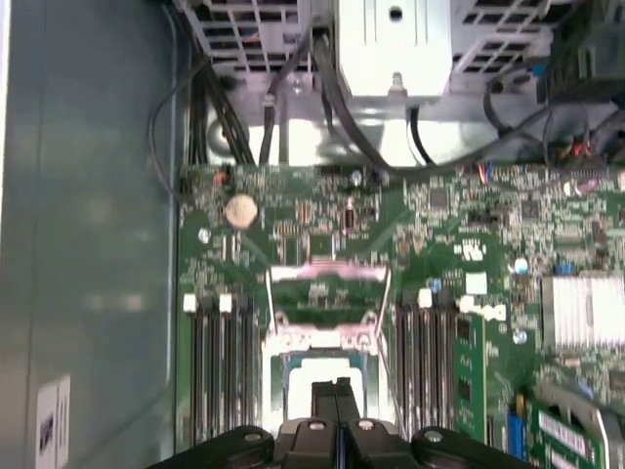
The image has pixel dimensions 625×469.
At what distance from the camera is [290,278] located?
23.9cm

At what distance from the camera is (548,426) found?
0.199 meters

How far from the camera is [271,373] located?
23.3cm

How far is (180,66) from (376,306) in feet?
0.637

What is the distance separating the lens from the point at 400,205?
0.242 meters

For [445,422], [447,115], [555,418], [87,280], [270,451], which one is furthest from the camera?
[447,115]

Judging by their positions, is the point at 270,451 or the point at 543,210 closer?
the point at 270,451

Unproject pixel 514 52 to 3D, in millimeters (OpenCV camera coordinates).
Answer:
(121, -111, 227)

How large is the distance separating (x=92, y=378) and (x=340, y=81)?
0.158m

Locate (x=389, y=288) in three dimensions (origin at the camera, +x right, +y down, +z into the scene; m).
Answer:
(0.048, 0.031, 0.239)

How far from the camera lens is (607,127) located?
0.231 metres

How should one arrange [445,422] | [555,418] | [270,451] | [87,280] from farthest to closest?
[445,422] → [555,418] → [87,280] → [270,451]

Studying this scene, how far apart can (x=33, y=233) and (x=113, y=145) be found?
62 mm

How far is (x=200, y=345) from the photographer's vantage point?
0.232 m

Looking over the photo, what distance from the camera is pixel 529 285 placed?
0.239 metres

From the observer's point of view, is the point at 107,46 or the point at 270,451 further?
the point at 107,46

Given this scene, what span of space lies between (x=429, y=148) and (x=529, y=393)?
0.166 m

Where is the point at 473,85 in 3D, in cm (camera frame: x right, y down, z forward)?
(11.1, -10.4, 26.2)

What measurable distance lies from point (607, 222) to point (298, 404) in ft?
0.733

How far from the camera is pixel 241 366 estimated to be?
234mm

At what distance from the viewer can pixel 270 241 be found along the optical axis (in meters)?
0.240

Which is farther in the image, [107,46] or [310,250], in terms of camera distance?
[310,250]

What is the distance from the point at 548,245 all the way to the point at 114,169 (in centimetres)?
24.7
